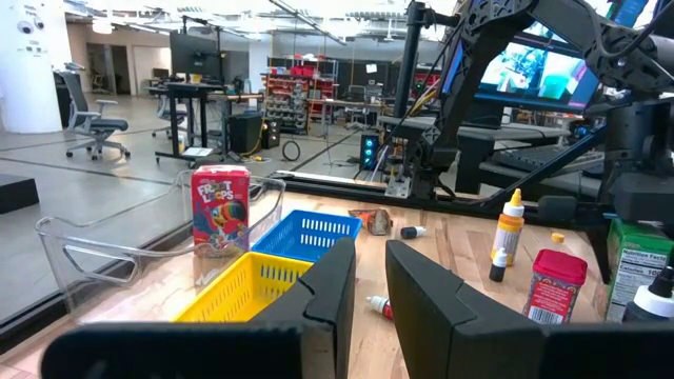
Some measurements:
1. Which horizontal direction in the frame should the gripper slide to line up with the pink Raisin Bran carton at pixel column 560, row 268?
Right
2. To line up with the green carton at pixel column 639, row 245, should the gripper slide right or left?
Right
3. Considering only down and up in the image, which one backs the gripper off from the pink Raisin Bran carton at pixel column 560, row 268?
Up
